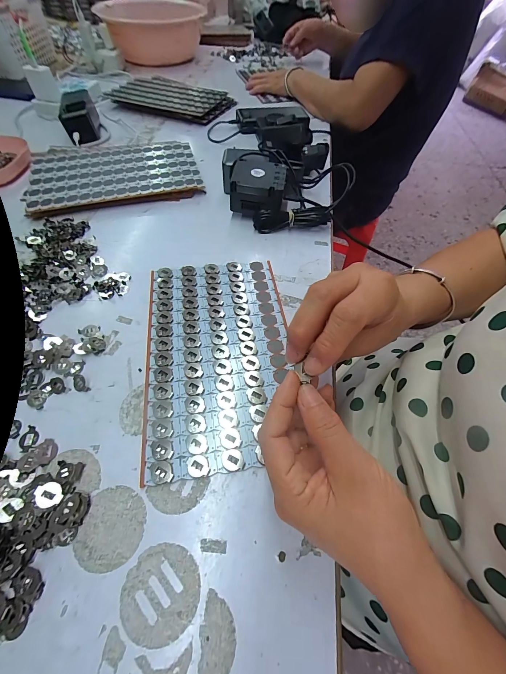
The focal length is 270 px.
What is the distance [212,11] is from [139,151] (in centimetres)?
119.7

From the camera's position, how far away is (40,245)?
384 mm

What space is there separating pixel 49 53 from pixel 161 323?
1.132 meters

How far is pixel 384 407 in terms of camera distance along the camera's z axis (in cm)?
27.9

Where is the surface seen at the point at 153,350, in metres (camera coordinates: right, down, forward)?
(-0.107, 0.014, 0.295)

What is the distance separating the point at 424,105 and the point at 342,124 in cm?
20.8

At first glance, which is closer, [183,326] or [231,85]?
[183,326]

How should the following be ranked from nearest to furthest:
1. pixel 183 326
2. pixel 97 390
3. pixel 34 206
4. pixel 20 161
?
pixel 97 390, pixel 183 326, pixel 34 206, pixel 20 161

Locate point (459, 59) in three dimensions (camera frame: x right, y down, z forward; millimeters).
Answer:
(461, -619, 608)

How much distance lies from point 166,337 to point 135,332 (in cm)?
4.1

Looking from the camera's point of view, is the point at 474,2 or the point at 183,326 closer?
the point at 183,326

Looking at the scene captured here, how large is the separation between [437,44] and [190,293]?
731 millimetres

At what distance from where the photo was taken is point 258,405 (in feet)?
0.863

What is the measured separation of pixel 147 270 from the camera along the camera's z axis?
1.189 ft

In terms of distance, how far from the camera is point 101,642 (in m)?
0.179

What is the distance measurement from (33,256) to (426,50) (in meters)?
0.804

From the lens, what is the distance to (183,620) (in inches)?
7.30

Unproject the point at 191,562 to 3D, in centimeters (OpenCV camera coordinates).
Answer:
(-4.6, 16.7, 20.3)

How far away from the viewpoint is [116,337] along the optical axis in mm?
307

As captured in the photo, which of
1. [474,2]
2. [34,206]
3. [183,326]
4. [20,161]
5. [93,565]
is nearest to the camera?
[93,565]

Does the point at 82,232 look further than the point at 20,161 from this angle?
No

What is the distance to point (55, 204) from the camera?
16.30 inches

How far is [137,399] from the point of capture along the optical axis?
26.8 cm
